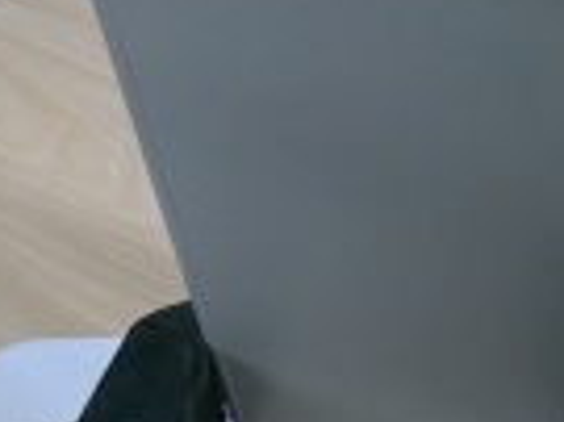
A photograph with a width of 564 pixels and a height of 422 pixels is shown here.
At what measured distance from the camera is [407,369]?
3.28 inches

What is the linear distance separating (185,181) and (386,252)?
0.017 metres

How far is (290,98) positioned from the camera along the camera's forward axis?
0.068 meters

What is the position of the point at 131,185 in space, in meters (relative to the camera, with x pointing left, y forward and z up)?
(0.054, 0.336, 0.008)

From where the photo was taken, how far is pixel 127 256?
0.301 metres

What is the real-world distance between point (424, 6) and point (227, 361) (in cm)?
3.9

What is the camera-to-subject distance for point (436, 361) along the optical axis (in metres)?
0.082

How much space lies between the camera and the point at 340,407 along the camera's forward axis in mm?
88

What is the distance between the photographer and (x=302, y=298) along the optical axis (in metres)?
0.080

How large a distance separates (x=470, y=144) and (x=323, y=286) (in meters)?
0.019

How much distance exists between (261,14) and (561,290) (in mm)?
33

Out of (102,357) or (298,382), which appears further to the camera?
(102,357)

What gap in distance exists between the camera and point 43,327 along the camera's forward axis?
0.909 feet

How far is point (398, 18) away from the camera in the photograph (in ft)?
0.207

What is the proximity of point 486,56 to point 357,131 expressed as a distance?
0.011 meters

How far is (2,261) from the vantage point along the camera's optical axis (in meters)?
0.310

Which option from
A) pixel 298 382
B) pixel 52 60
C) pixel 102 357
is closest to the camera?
pixel 298 382

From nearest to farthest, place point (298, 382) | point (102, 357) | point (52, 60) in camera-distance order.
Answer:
point (298, 382)
point (102, 357)
point (52, 60)

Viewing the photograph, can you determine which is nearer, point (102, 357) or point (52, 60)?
point (102, 357)

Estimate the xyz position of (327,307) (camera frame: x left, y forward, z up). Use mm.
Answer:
(-4, 80, -9)

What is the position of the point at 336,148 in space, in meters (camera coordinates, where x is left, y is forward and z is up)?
(-0.004, 0.070, 0.005)

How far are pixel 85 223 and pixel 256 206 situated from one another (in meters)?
0.255
